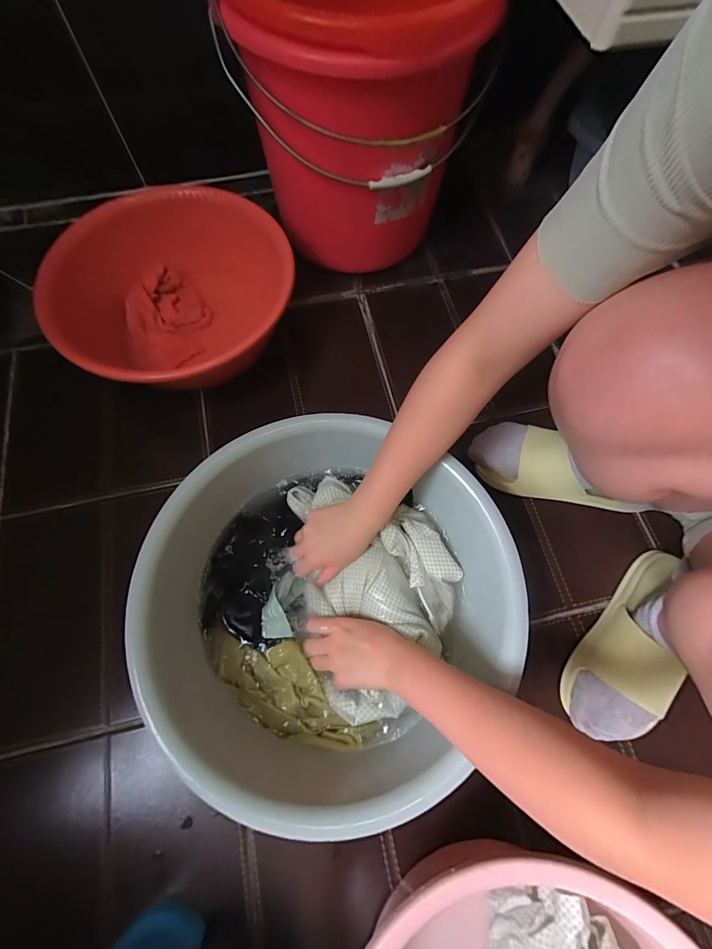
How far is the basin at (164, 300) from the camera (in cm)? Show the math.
Edge pixels: (33, 287), (293, 287)
Physical span: about 41.9 cm
Span in the image = 293 - 33 = 260 px
Focal length: about 370 px
Depth = focal length * physical span / span in the image = 370 * 41.9 / 260 = 59.6 cm
